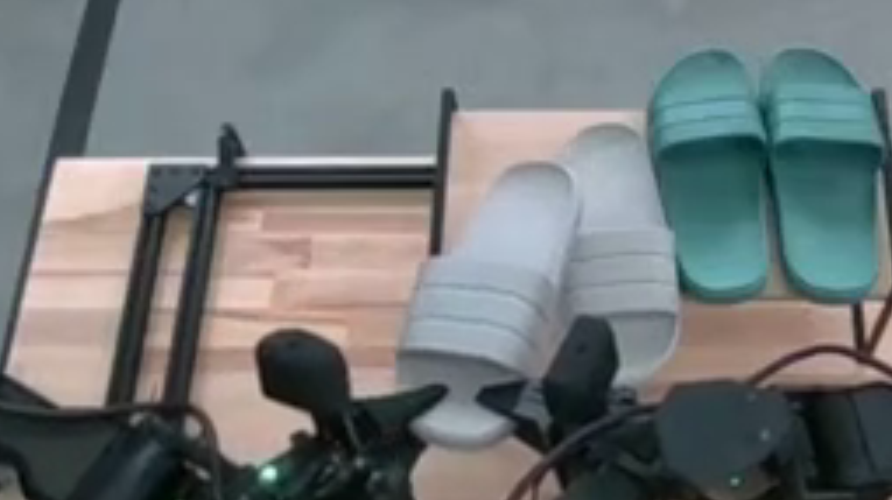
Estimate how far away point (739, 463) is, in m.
0.600
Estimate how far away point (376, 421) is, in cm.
70.2
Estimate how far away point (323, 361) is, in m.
0.665
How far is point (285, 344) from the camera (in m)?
0.684
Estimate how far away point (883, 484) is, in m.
0.668
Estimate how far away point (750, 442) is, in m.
0.606
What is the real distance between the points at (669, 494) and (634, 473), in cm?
2.8
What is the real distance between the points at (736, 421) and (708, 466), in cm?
3.0
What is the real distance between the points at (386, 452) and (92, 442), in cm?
18.6
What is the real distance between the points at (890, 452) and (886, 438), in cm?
0.9
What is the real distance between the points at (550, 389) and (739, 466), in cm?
12.1
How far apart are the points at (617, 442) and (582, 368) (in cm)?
7.1
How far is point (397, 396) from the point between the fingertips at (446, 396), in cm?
3.6
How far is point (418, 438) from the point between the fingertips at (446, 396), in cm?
3.9
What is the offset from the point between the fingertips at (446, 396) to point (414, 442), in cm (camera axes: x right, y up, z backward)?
-1.8, -2.9, 2.5
